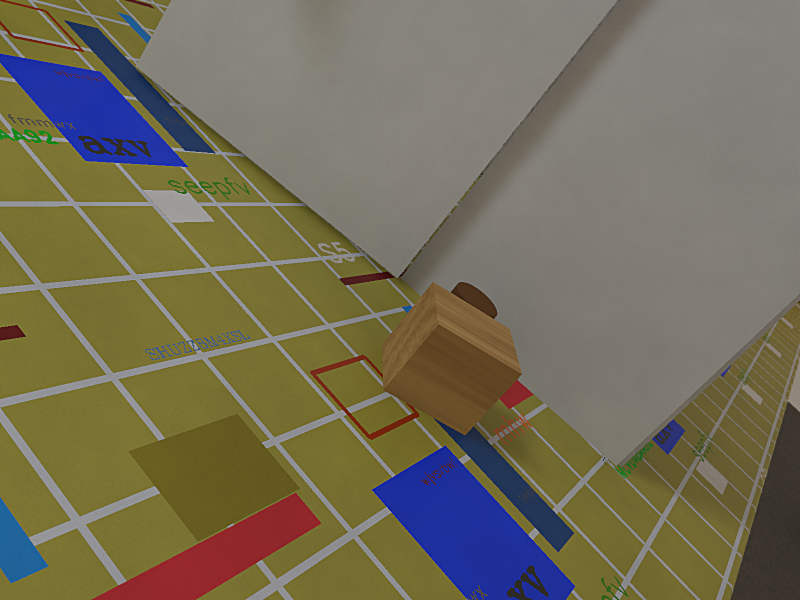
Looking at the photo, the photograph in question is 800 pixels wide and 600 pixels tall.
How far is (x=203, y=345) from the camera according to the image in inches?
11.98

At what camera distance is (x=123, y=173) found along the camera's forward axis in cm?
36.4

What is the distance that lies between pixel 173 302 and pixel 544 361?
21.6cm

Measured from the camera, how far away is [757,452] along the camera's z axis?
62.9 centimetres

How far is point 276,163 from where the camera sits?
45.2cm

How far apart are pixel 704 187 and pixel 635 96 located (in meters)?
0.056

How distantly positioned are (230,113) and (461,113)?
0.128 meters

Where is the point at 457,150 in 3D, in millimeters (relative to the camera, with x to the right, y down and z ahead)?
(30, -77, 424)

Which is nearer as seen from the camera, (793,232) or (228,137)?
(793,232)

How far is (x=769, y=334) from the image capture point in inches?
41.50

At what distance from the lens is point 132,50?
1.568ft

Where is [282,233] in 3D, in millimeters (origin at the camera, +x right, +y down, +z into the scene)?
(-59, -34, 416)

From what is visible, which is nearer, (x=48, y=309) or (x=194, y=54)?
(x=48, y=309)

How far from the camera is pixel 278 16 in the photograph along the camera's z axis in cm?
42.7

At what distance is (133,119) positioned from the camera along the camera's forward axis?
0.411 meters

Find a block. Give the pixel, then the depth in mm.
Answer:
[449, 359], 352 mm

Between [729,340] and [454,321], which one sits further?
[729,340]

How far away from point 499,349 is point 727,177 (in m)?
0.144
